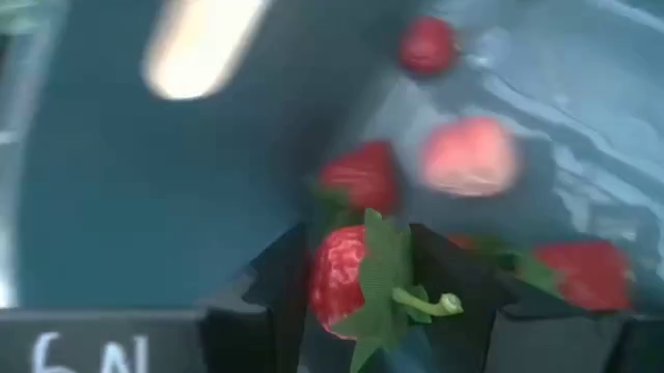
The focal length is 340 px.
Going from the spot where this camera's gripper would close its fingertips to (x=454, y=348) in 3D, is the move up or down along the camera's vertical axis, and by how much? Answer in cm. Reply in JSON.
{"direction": "down", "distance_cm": 1.9}

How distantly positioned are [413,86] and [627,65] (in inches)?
2.85

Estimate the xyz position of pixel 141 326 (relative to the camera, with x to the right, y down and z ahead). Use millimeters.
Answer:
(-19, 14, 33)

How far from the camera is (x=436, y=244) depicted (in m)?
0.09

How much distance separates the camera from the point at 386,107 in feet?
0.49

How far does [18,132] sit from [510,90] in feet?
0.49

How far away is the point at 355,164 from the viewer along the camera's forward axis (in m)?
0.13

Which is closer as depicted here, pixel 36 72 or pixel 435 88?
pixel 36 72

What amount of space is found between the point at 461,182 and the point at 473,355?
0.205 ft

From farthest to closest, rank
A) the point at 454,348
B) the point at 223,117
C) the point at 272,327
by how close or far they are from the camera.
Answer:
the point at 223,117
the point at 454,348
the point at 272,327

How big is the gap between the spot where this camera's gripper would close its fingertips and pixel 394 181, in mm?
32

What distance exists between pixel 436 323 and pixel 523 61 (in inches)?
4.07

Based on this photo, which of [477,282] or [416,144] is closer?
[477,282]

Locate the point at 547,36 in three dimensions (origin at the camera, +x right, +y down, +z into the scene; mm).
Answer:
(80, -54, 123)

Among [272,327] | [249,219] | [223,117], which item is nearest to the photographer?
[272,327]

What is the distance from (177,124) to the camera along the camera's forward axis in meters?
0.09

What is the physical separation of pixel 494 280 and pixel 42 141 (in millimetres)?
102

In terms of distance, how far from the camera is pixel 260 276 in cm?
6.8

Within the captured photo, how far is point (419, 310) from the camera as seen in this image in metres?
0.09

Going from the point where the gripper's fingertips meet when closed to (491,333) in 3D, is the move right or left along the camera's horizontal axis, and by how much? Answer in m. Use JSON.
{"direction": "right", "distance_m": 0.019}

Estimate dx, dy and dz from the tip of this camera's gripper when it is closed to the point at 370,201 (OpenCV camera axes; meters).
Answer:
(0.004, -0.012, 0.014)

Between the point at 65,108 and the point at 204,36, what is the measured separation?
36mm

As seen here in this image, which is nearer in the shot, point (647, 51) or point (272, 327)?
point (272, 327)

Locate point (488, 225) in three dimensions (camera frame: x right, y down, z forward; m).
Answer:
(0.061, 0.016, 0.130)

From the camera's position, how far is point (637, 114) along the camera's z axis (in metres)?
0.11

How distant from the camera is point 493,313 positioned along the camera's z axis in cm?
6.1

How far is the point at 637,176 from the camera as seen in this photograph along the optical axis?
11.2 cm
